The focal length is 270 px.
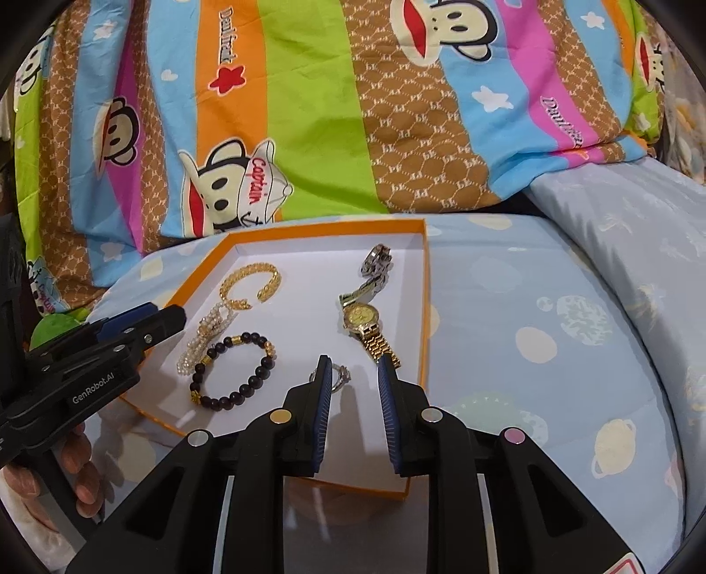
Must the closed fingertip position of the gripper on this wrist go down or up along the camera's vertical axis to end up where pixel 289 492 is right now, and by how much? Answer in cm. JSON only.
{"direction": "down", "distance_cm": 6.1}

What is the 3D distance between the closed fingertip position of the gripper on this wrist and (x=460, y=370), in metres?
0.063

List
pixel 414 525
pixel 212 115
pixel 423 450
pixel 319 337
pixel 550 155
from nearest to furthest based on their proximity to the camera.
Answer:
pixel 423 450 → pixel 414 525 → pixel 319 337 → pixel 550 155 → pixel 212 115

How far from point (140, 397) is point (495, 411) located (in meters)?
0.256

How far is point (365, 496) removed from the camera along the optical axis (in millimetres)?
104

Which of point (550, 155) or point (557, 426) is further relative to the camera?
point (550, 155)

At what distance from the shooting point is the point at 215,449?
6.3cm

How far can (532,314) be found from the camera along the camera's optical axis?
163 millimetres

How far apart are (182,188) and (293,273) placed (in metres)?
0.340

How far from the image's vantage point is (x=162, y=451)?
0.413 ft

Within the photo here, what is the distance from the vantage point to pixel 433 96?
0.305 metres

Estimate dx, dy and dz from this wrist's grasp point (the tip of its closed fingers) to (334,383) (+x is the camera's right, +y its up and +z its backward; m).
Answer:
(-0.013, -0.015, -0.028)

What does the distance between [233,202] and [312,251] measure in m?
0.201

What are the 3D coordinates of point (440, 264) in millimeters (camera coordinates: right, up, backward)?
(72, 27, -221)

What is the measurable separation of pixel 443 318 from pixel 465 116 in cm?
32.0

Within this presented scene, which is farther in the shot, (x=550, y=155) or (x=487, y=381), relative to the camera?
(x=550, y=155)

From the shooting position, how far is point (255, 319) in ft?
0.689

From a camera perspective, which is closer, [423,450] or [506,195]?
[423,450]

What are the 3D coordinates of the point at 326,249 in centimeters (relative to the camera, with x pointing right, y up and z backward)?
(-2.7, 4.6, -26.2)

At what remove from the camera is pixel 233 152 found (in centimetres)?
36.7

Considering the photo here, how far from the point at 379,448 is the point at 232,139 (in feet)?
1.505

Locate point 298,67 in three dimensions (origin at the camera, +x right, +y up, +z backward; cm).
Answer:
(-9.1, 37.4, -32.3)

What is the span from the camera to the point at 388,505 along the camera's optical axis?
0.324 ft

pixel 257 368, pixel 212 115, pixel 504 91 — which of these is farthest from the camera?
pixel 212 115

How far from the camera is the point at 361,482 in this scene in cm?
11.0

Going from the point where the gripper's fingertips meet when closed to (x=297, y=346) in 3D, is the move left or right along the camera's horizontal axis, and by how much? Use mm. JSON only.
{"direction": "left", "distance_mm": 40}

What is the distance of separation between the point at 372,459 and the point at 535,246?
0.763ft
